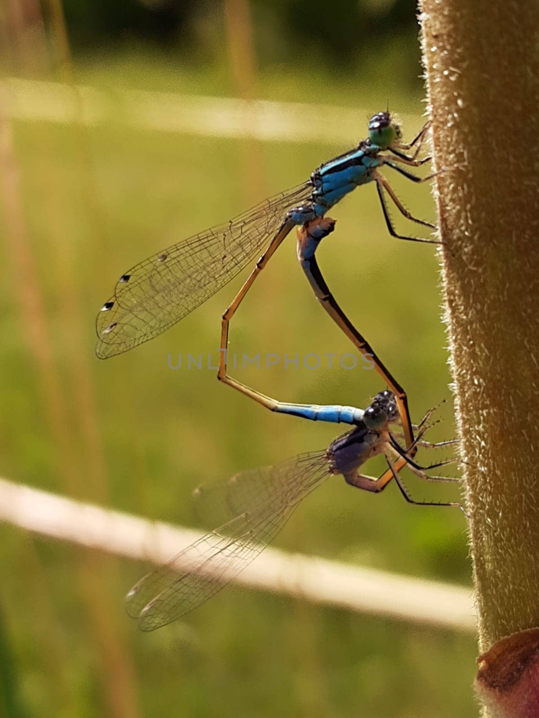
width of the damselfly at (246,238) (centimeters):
2.6
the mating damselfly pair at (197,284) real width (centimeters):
2.5
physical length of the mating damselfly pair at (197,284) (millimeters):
35
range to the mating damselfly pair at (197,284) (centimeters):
8.4
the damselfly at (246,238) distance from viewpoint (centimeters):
8.2
